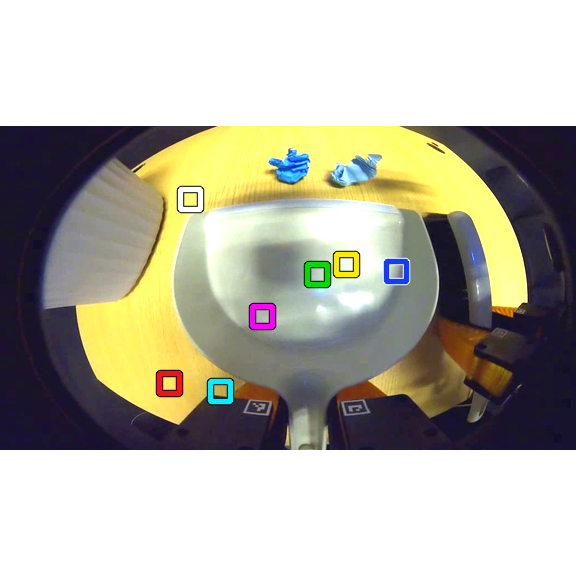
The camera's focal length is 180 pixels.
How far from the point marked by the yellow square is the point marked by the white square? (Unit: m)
Roughly 0.203 m in a straight line.
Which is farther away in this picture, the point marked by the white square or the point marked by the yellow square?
The point marked by the white square is further.
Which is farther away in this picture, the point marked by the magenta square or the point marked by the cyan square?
That's the point marked by the cyan square.
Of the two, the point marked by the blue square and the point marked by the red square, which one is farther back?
The point marked by the red square, it's more distant.
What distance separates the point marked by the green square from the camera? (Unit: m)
Roughly 0.128 m from the viewpoint.
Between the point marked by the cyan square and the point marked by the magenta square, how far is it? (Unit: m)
Around 0.121 m.
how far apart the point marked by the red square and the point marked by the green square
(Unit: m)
Close to 0.237 m.
